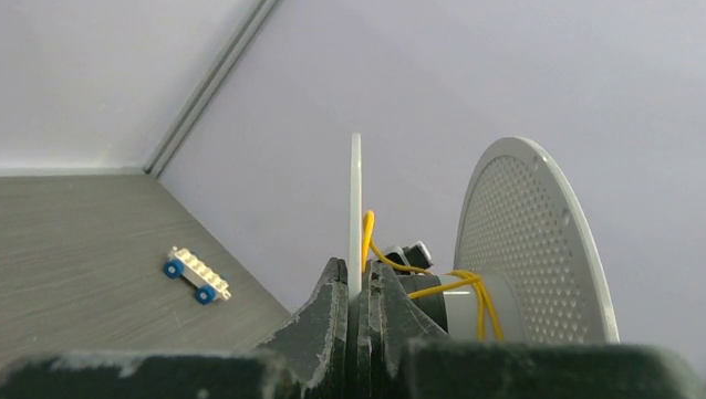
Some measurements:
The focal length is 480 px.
<question>Find the depth of point (17, 296).</question>
<answer>Somewhere near 556 mm.</answer>
<question>Is point (82, 331) more remote from the camera than point (675, 260)? Reply YES or NO.</question>
<answer>NO.</answer>
<question>How far off is point (240, 137) from whoever took this picture?</question>
<answer>I'd estimate 966 mm.</answer>
